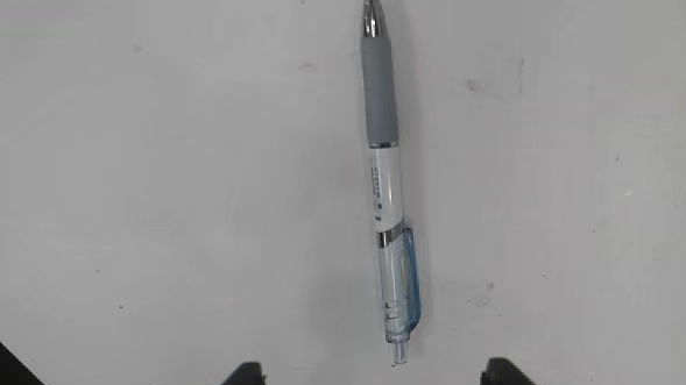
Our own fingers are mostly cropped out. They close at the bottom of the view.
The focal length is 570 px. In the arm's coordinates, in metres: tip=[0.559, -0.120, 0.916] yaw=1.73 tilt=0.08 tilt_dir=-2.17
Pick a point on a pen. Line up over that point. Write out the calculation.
Pen: pixel (397, 262)
Where the gripper would land: (381, 217)
Offset right in the picture ≈ 0.006 m
Offset up in the picture ≈ -0.019 m
Picture right, in the arm's axes = (cos(yaw), sin(yaw)) = (cos(1.73), sin(1.73)) = (-0.159, 0.987)
Picture up, in the arm's axes = (-sin(yaw), cos(yaw)) = (-0.987, -0.159)
Move = offset right · picture right + offset up · picture up = 0.006 · (-0.159, 0.987) + (-0.019) · (-0.987, -0.159) = (0.018, 0.009) m
New position = tip + move = (0.559, -0.120) + (0.018, 0.009) = (0.577, -0.111) m
Length of the move = √(0.018² + 0.009²) = 0.02012 m
Already lined up (within 0.02 m)? 0.02012 ≥ 0.02, so no
